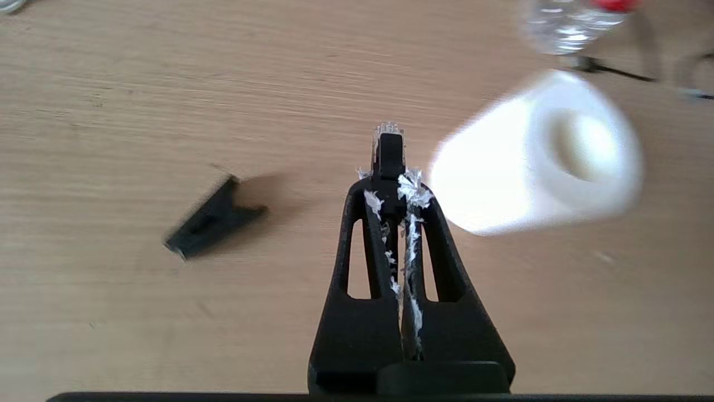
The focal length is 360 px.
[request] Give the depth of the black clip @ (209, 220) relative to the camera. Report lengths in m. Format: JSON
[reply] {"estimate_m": 0.223}
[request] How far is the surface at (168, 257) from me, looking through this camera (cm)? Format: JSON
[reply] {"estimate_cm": 23.3}
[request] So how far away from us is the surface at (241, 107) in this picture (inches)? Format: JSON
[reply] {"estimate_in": 10.2}
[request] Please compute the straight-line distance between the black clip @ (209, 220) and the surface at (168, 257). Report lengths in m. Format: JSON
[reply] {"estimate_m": 0.041}
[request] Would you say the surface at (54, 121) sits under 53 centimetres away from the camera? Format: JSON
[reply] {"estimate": true}
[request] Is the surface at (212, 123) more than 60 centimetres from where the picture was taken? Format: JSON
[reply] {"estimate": false}
